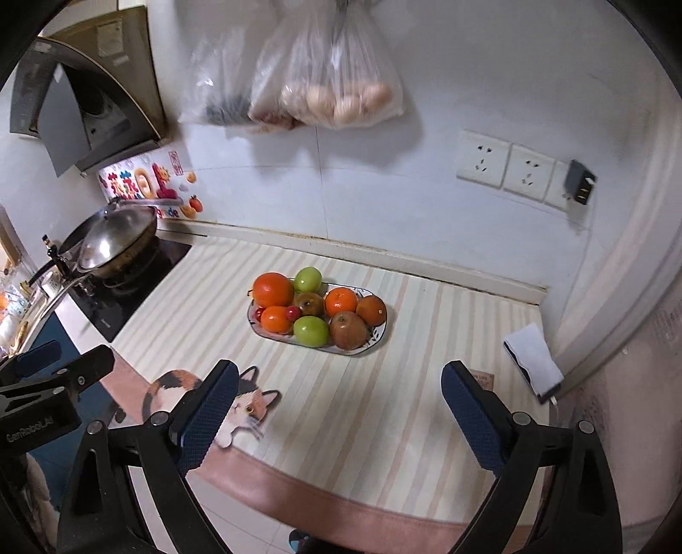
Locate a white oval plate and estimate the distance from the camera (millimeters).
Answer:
(376,338), 460 millimeters

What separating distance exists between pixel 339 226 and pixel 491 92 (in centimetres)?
43.3

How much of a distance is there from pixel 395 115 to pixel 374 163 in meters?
0.12

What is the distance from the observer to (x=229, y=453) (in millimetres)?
342

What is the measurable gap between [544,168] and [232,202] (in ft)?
2.38

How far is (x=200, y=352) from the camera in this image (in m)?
0.48

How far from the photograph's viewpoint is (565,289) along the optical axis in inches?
17.30

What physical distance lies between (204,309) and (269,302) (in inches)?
7.69

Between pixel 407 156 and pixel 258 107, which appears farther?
pixel 407 156

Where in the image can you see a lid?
(112,238)

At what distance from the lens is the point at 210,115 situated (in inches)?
13.13

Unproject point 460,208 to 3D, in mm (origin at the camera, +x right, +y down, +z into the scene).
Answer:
(232, -155, 448)

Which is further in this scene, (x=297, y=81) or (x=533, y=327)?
(x=533, y=327)

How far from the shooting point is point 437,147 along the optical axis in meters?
0.38

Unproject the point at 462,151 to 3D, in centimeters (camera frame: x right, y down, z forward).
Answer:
(20.8, -23.3, 36.5)

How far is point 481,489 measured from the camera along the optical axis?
27.3 centimetres

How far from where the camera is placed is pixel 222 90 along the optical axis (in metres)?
0.30

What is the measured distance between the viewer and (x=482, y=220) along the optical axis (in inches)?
17.53

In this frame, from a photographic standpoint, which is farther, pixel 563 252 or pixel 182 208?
pixel 182 208
